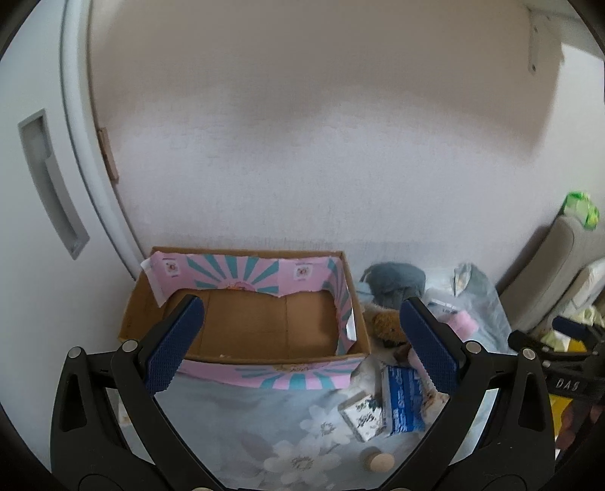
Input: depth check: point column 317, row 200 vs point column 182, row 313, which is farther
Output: point column 317, row 200
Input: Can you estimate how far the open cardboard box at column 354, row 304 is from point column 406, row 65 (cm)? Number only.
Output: 30.6
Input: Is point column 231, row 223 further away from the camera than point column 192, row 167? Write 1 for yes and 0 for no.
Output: 1
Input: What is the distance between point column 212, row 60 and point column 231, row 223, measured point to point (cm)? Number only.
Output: 22.0
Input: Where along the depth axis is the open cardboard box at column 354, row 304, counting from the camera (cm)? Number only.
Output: 29.5
